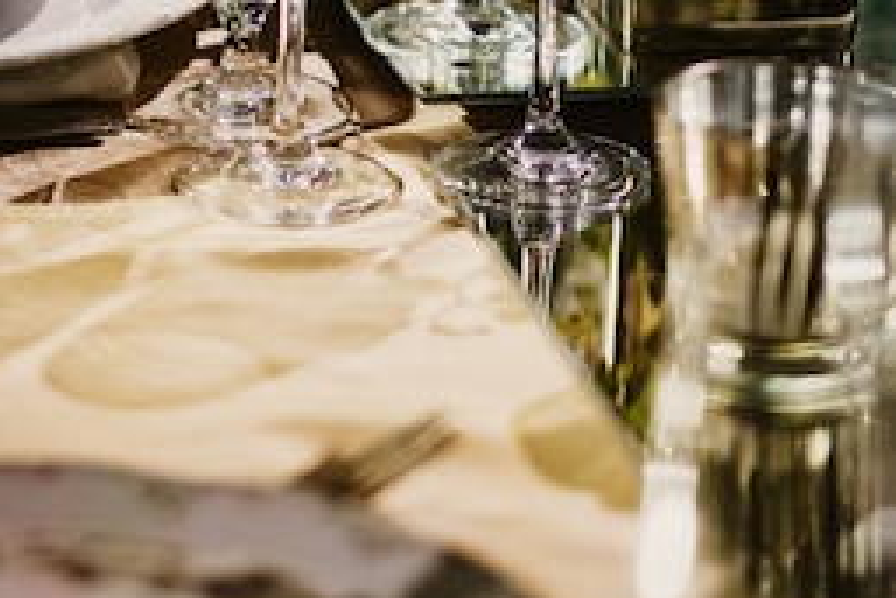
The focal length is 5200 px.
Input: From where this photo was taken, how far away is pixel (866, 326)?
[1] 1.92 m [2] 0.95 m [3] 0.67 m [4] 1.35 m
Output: 4
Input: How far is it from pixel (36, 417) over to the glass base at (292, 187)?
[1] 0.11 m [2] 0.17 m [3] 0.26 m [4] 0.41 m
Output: 2
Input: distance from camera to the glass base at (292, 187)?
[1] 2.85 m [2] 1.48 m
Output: 2
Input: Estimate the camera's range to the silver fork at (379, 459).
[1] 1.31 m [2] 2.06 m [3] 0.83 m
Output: 1
